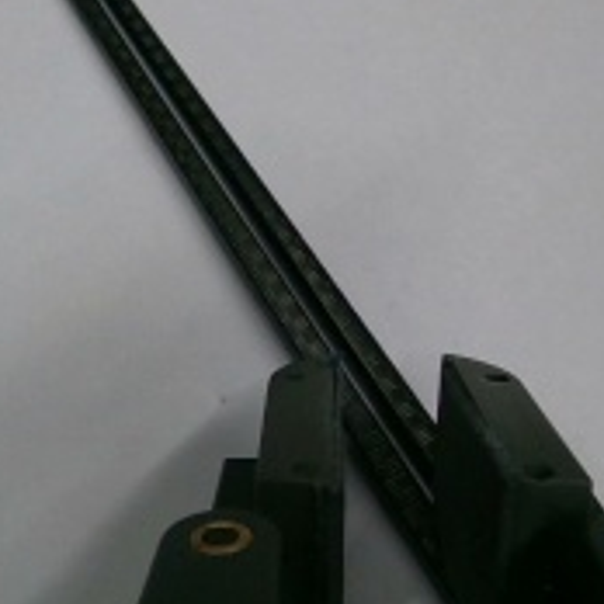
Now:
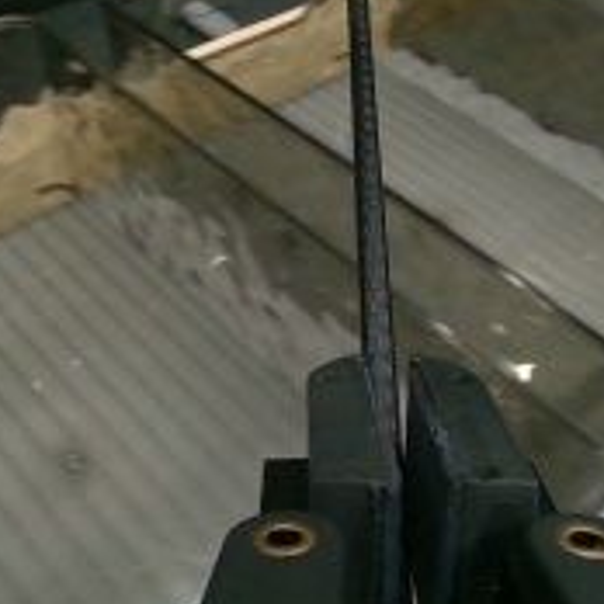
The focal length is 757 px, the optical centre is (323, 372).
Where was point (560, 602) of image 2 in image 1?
on the gripper
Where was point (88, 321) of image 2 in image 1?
out of view
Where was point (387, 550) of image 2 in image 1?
on the gripper
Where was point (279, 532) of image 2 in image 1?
on the gripper
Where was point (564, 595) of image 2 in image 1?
on the gripper
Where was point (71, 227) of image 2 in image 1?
out of view
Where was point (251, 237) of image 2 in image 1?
out of view
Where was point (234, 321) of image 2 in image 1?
out of view
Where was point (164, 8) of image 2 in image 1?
out of view
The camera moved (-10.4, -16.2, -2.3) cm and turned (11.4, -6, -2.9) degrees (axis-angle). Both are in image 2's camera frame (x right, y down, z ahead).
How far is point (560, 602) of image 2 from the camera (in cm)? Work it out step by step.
In image 1: it moves with the camera, so can't triangulate
Depth ≈ 6.4 cm
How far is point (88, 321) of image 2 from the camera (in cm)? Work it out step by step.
In image 1: out of view, so can't triangulate
Depth ≈ 28.1 cm
